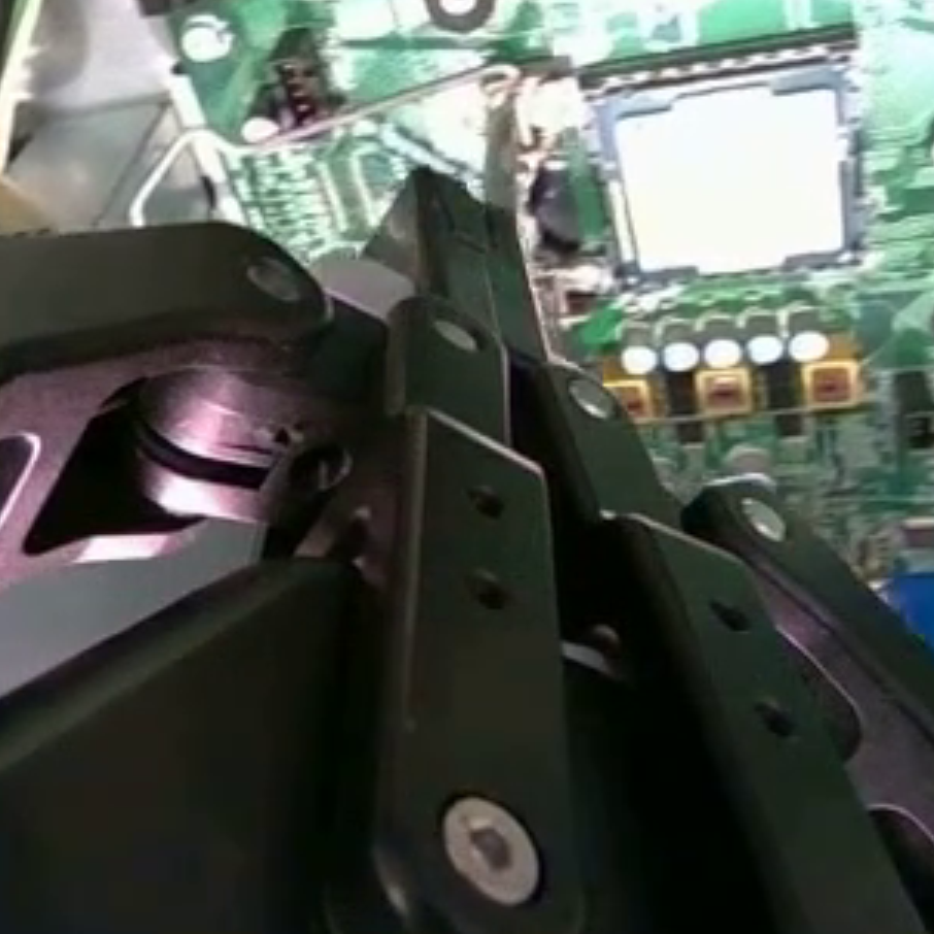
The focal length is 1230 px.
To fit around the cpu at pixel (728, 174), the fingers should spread 4 centimeters.
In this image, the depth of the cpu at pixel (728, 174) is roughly 20 centimeters.
